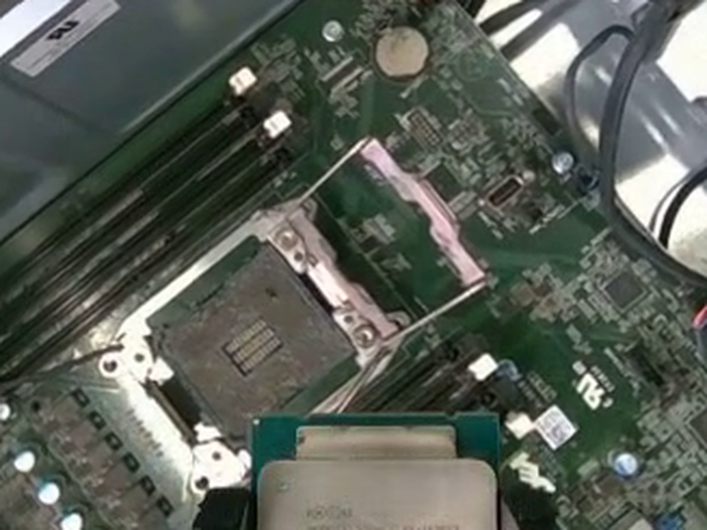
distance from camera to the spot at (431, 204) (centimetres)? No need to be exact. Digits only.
32
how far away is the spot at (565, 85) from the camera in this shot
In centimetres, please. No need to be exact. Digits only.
33
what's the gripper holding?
a cpu
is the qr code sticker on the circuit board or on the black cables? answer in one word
board
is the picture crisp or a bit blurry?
a bit blurry
